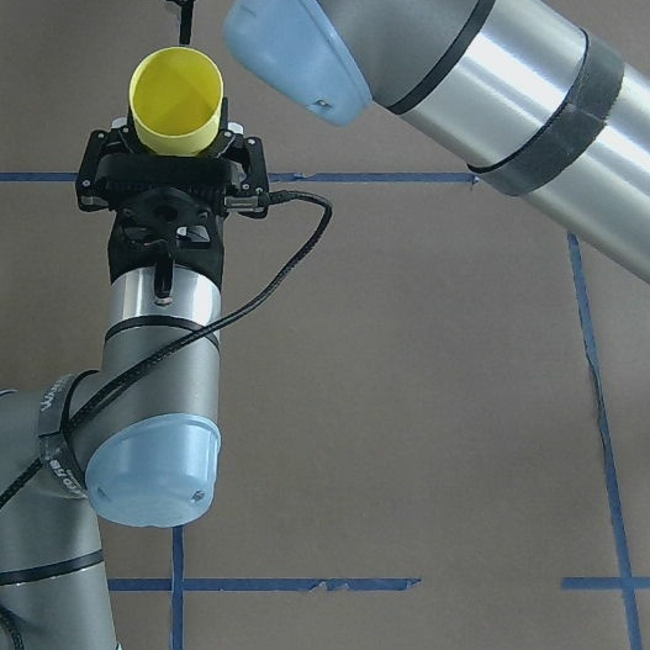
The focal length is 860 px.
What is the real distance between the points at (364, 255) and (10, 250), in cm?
35.6
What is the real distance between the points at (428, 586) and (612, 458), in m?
0.21
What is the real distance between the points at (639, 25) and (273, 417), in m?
0.62
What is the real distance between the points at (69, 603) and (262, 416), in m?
0.32
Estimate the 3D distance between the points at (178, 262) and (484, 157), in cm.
21.8
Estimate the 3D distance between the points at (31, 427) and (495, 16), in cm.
34.8
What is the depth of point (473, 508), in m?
0.79
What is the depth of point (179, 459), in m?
0.49
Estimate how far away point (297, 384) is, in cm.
82.2
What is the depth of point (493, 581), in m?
0.76
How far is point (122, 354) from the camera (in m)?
0.53
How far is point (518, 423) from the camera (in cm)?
81.3
